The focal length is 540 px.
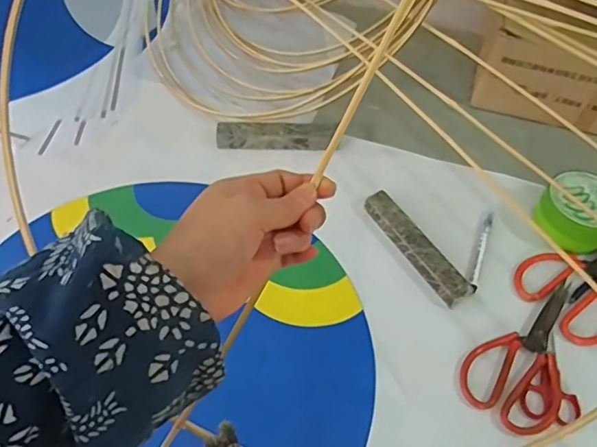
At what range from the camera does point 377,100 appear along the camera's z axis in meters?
0.805

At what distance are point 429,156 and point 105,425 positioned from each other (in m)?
0.643

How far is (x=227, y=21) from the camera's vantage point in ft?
3.187

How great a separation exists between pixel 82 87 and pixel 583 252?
77.0 cm

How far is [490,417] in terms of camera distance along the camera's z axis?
58.9cm

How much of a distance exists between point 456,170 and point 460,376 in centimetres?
30.5

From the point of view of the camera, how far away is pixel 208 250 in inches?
11.70

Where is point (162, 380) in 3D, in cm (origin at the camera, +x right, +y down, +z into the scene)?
(-6.7, 7.7, 26.6)

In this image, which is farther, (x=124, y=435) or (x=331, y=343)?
(x=331, y=343)

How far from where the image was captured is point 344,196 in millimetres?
763

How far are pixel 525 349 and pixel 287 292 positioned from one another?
11.26 inches

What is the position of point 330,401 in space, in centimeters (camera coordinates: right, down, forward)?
(3.5, 19.3, 59.0)

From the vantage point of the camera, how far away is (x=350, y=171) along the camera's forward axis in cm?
77.8

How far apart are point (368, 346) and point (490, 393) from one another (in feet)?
0.468

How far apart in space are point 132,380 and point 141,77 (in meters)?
0.716

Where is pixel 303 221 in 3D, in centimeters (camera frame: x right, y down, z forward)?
(0.3, -0.1, 33.9)

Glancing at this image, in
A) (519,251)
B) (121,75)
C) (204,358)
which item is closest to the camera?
(204,358)

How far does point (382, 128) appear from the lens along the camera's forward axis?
2.661 ft

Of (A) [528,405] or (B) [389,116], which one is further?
(B) [389,116]

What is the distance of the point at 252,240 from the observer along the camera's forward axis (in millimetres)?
308

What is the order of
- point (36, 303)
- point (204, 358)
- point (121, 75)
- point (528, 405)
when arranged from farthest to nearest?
1. point (121, 75)
2. point (528, 405)
3. point (204, 358)
4. point (36, 303)

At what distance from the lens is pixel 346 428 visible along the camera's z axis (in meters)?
0.576
